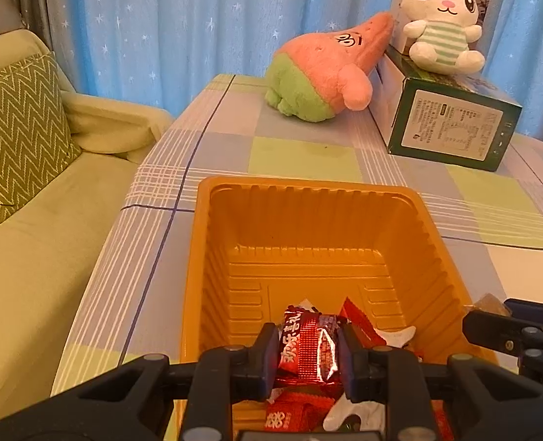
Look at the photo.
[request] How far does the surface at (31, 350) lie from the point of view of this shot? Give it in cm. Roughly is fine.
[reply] 61
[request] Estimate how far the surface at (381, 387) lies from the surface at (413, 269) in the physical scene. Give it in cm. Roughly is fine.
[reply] 25
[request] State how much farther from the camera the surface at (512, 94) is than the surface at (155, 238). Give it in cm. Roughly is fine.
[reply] 38
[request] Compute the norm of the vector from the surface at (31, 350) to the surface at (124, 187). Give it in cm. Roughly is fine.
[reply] 51
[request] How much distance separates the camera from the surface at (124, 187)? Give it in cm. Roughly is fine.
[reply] 96
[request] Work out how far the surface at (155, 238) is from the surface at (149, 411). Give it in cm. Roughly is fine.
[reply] 31
